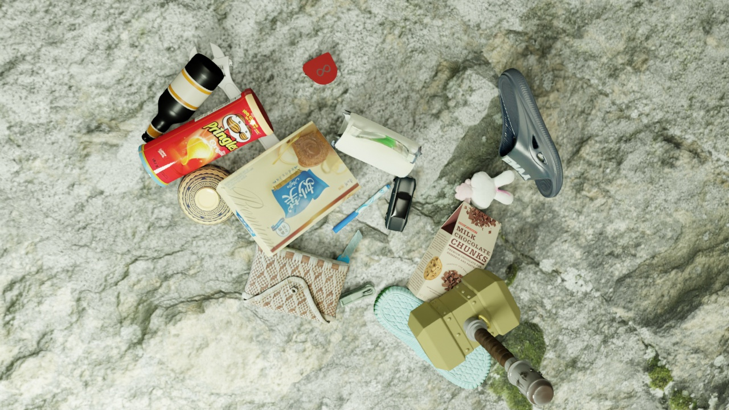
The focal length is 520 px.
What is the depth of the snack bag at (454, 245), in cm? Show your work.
Opposite edges: (481, 211), (425, 300)
Real size across the line of sight ≈ 21.1 cm
Apparent size = √((481 - 425)² + (300 - 211)²) = 105 px
Distance from the camera = focal length · real size / apparent size = 520 · 21.1 / 105 = 104.5 cm
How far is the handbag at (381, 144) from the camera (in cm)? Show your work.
Opposite edges: (339, 128), (415, 163)
Real size across the line of sight ≈ 14.6 cm
Apparent size = √((415 - 339)² + (163 - 128)²) = 84 px
Distance from the camera = focal length · real size / apparent size = 520 · 14.6 / 84 = 90.4 cm
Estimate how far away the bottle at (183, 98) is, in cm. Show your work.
Opposite edges: (213, 61), (146, 142)
Real size across the line of sight ≈ 18.1 cm
Apparent size = √((213 - 146)² + (142 - 61)²) = 105 px
Distance from the camera = focal length · real size / apparent size = 520 · 18.1 / 105 = 89.6 cm
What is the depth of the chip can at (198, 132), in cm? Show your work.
Opposite edges: (145, 169), (264, 109)
Real size across the line of sight ≈ 23.0 cm
Apparent size = √((264 - 145)² + (169 - 109)²) = 133 px
Distance from the camera = focal length · real size / apparent size = 520 · 23.0 / 133 = 89.9 cm
